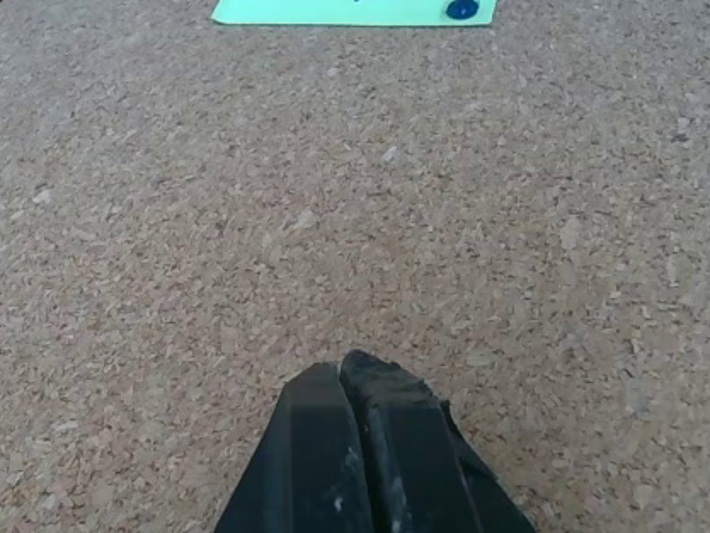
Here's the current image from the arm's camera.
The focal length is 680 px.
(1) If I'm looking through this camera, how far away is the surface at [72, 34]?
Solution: 7.7 inches
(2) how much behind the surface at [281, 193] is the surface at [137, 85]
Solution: 1.3 inches
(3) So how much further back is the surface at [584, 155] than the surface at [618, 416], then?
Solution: 1.5 inches
